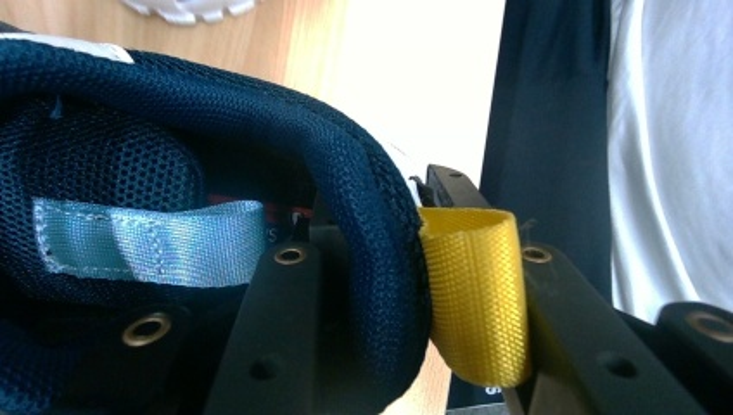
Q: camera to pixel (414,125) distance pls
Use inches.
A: 7.9
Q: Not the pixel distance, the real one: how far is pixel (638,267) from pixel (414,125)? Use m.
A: 0.176
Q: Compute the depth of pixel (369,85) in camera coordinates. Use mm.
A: 200
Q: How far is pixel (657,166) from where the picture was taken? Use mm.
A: 221
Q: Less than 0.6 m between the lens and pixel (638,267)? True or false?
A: true
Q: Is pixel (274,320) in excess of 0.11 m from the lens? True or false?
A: false
